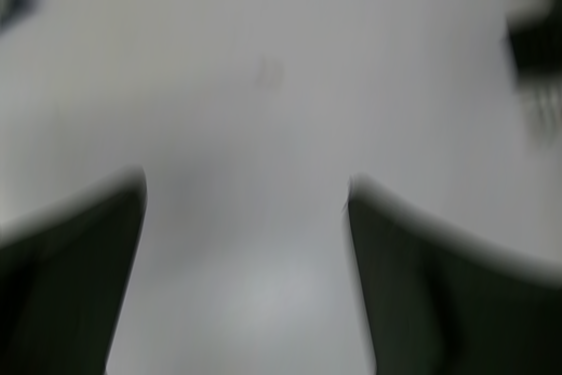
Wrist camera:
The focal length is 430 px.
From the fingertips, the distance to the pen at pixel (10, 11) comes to 232 millimetres.
